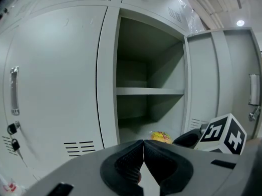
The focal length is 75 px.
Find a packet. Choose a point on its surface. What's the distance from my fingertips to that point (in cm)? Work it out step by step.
Where the fingertips would meet: pixel (147, 138), depth ≈ 11.0 cm
Packet: pixel (160, 136), depth ≈ 25.5 cm
Forward = object depth − fingertip depth = 25.5 − 11.0 = 14.5 cm
Right of the fingertips ≈ 5.9 cm
Down from the fingertips ≈ 6.6 cm
Straight-line distance = √(forward² + right² + down²) = √(14.5² + 5.9² + 6.6²) = 17.0 cm
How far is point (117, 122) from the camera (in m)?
0.152
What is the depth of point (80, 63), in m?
0.102
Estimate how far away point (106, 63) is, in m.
0.121
